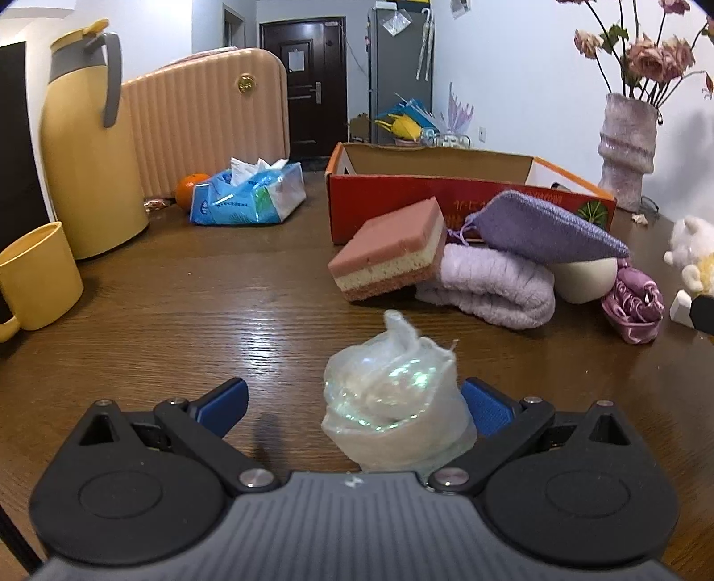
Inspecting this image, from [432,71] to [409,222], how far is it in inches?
118.87

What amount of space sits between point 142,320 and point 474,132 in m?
2.10

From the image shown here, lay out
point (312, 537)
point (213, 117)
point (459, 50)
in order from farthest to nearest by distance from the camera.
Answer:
1. point (459, 50)
2. point (213, 117)
3. point (312, 537)

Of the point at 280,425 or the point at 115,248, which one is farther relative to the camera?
the point at 115,248

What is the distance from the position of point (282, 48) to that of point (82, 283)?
4792 mm

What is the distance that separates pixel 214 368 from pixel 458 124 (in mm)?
2338

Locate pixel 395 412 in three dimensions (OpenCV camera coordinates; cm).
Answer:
(1.3, 3.7, 10.3)

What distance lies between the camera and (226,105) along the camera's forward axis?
1.351 ft

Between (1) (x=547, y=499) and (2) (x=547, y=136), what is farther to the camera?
(2) (x=547, y=136)

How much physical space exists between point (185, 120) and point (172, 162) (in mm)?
72

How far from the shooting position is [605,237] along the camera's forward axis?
0.15 meters

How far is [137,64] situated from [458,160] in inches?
114.56

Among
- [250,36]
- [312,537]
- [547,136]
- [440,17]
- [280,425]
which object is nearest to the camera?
[312,537]

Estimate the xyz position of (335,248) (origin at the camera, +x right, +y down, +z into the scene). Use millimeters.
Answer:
(-19, -48, 321)

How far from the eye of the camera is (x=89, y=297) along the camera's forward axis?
0.26 metres

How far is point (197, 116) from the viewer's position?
0.41 meters

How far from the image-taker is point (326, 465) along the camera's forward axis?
0.14m

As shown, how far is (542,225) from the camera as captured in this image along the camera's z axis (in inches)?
6.46

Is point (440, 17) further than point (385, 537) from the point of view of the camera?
Yes

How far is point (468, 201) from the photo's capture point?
294 mm

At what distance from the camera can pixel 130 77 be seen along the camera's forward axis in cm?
184.0

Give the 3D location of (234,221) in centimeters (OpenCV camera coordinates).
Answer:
(-14.4, -9.1, 37.5)

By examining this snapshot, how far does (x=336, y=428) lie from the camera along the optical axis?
0.11m
